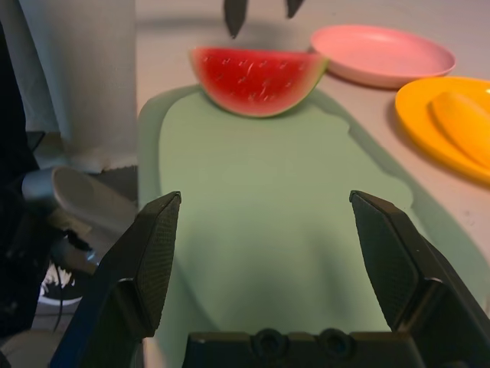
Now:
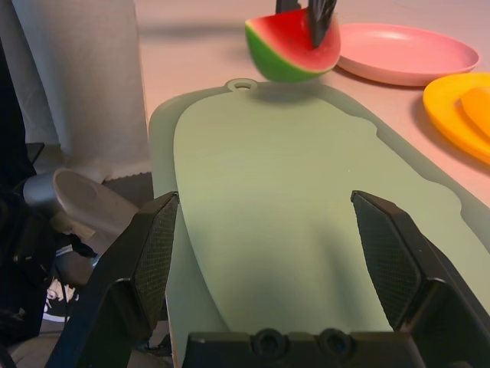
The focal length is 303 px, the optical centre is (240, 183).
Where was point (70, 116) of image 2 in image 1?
[70, 105]
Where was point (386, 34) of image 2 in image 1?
[372, 35]
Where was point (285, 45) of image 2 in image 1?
moved
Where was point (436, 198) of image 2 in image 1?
[392, 194]
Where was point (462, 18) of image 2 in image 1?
[451, 20]
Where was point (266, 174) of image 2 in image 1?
[240, 169]
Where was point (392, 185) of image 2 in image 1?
[354, 181]
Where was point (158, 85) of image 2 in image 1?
[150, 81]
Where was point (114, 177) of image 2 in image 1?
[113, 167]
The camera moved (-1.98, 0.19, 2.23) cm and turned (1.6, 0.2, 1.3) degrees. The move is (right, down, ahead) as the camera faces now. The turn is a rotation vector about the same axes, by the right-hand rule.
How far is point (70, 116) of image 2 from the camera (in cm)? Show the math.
Match in image 1: (70, 105)
Lens distortion: small
With the camera's turn undone = (70, 105) rotated by (-1.6, -0.2, -1.3) degrees = (68, 118)
Disparity in x = 68 - 70 = -2 px, too small to triangulate
Depth ≈ 110.0 cm
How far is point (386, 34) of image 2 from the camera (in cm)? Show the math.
Match in image 1: (372, 35)
Lens distortion: small
With the camera's turn undone = (372, 35) rotated by (-1.6, -0.2, -1.3) degrees = (366, 43)
Disparity in x = 366 - 386 = -20 px
Pixels from centre = 366 - 240 = 126 px
Depth = (focal length * move right - pixels from centre * move ahead) / disparity = (303 * (-1.98) - 126 * 2.23) / (-20) = (-599.94 - 280.98) / (-20) = -880.92 / (-20) = 44.0 cm
